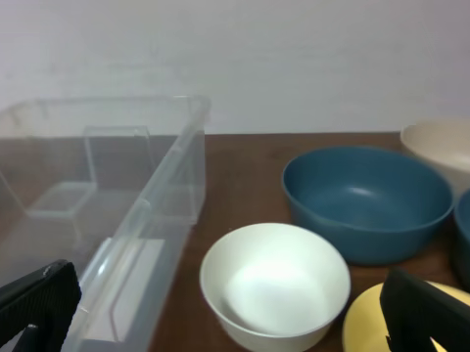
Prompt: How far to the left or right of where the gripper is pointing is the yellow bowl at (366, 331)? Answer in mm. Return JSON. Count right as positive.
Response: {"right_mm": 105}

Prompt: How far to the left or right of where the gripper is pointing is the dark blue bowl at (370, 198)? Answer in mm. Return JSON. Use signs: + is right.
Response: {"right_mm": 180}

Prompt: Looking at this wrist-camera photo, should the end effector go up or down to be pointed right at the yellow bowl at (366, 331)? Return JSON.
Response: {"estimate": "down"}

